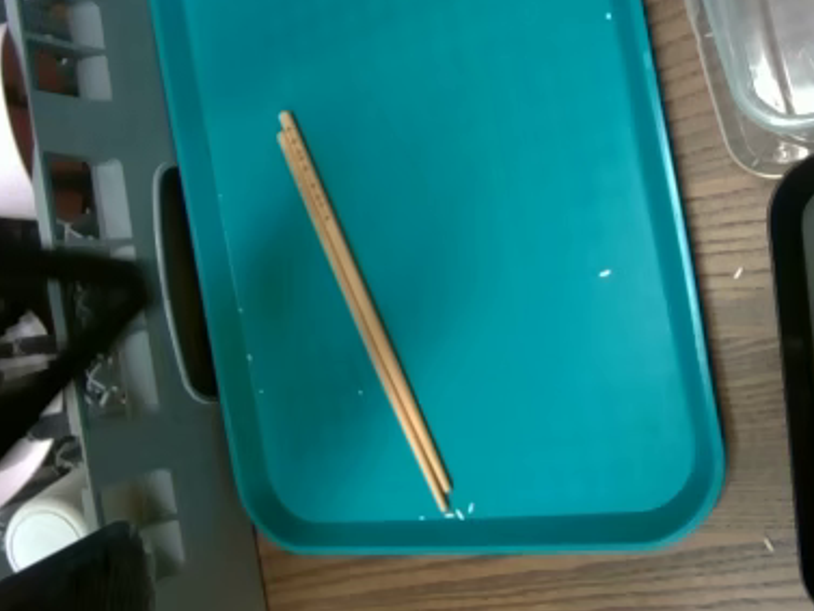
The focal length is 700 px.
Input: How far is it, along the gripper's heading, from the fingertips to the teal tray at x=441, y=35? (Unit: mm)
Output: 320 mm forward.
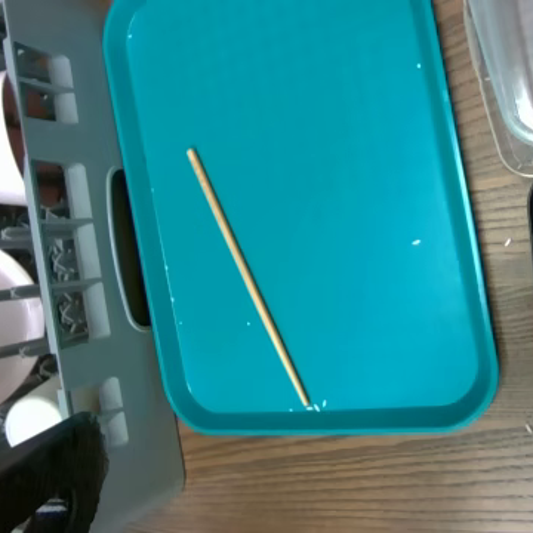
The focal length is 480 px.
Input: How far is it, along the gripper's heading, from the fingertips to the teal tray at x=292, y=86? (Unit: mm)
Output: 323 mm forward.
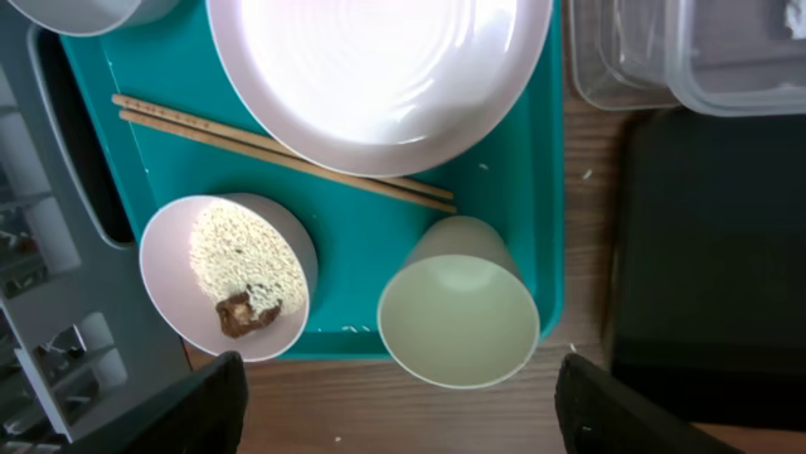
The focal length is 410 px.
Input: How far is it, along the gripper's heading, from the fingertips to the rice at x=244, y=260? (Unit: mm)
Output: 181 mm forward.
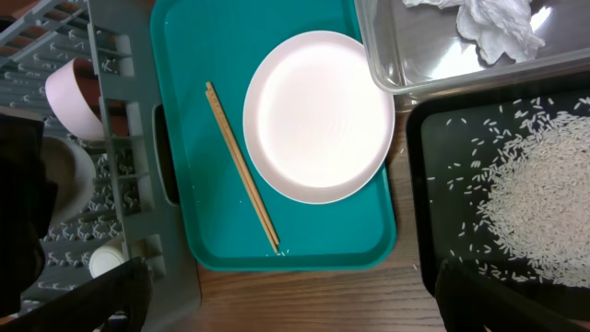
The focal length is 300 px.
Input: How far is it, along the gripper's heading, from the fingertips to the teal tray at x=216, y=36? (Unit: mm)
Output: 373 mm forward.
